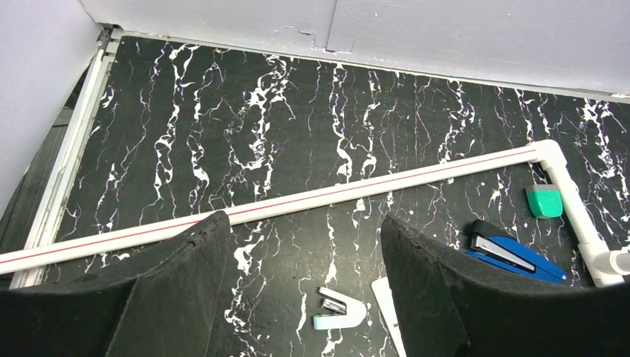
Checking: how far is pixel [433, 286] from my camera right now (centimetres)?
Roughly 8.7 cm.

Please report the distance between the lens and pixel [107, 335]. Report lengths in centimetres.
About 6.1 cm from the camera.

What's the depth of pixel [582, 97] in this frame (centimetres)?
It's roughly 59.5 cm from the lens.

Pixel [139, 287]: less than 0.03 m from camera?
No.

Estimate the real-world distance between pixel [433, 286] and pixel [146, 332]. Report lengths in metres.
About 0.073 m, straight-line.

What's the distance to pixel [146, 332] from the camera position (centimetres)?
It's roughly 7.5 cm from the lens.

